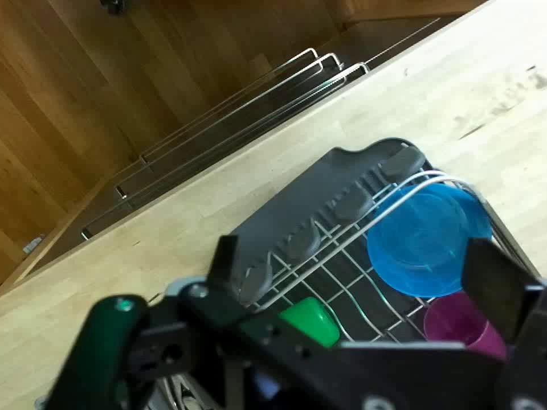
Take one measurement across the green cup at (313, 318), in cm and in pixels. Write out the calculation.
Physical size ≈ 6.2 cm
Edges: (293, 304), (339, 337)
Size in the image = √((339 − 293)² + (337 − 304)²) = 57 px
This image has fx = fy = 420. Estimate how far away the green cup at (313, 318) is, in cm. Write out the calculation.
Distance from the camera = focal length × physical size / size in the image = 420 × 6.2 / 57 = 45.7 cm
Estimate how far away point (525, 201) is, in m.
0.525
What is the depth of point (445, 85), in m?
0.465
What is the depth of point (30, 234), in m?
1.496
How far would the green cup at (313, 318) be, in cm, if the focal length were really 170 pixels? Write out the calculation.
Distance from the camera = focal length × physical size / size in the image = 170 × 6.2 / 57 = 18.5 cm
